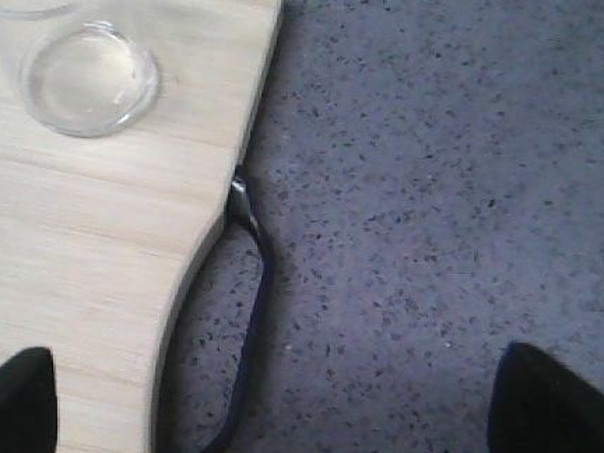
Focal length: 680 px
With the point at (20, 403) as zero, what's the depth of the point at (132, 252) in meters?
about 0.106 m

The point at (471, 144) vs the point at (341, 449): is the first one farther from the camera? Write 1 for yes and 0 for no.
1

Is the gap between the camera and the point at (278, 400) smaller than 0.4 m? Write 1 for yes and 0 for no.
1

How far is the point at (67, 249) from me, looking through this camera in meters?
about 0.204 m

Is distance camera to the point at (353, 192) smaller than 0.6 m? Write 1 for yes and 0 for no.
1

